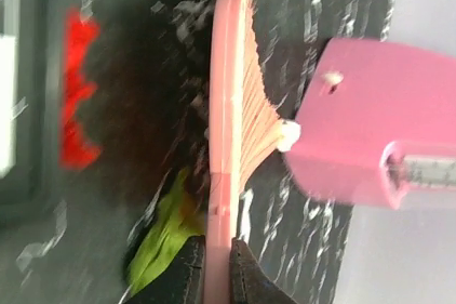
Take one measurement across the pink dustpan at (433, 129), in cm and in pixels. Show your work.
Physical span ≈ 8.6 cm
Edges: (429, 187), (439, 55)
Apparent span = √((439 - 429)² + (187 - 55)²) = 132 px
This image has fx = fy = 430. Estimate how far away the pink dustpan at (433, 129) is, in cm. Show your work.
Distance from the camera = focal length × physical span / apparent span = 430 × 8.6 / 132 = 28.0 cm
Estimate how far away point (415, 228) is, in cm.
42.9
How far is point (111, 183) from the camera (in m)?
0.179
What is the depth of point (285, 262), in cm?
33.6
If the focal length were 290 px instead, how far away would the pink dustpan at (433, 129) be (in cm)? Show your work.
Distance from the camera = focal length × physical span / apparent span = 290 × 8.6 / 132 = 18.9 cm
